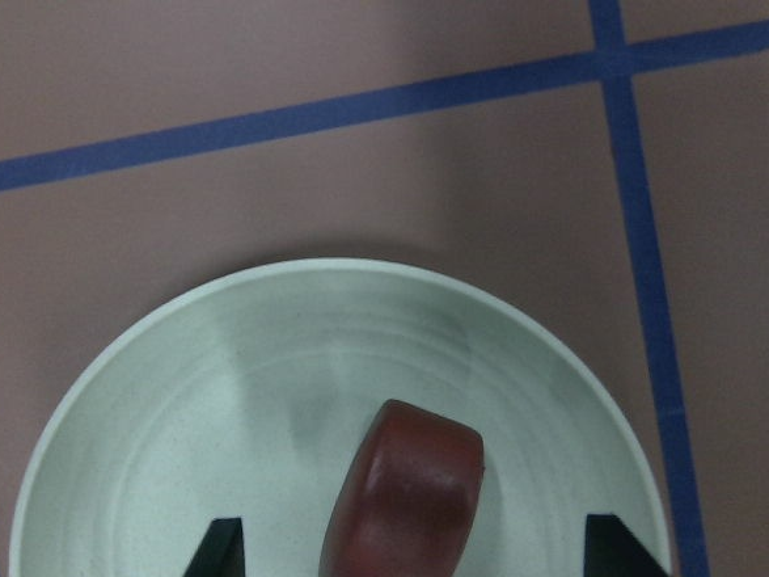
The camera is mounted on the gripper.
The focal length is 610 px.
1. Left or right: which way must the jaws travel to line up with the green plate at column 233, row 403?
Left.
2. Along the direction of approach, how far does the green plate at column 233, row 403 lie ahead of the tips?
43 mm.
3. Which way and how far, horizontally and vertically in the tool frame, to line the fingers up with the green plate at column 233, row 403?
Left 55 mm; up 25 mm.
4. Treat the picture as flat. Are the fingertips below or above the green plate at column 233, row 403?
Below.
